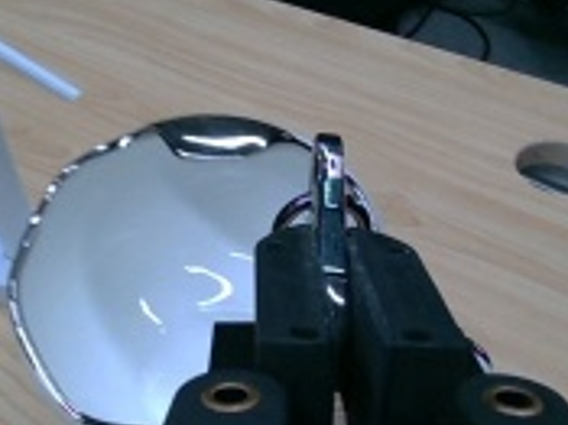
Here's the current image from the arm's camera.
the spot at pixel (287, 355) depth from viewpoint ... 8 centimetres.
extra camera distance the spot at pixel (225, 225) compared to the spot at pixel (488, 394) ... 23 centimetres.
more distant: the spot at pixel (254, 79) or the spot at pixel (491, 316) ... The spot at pixel (254, 79).
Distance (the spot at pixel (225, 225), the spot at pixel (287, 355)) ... 23 centimetres.
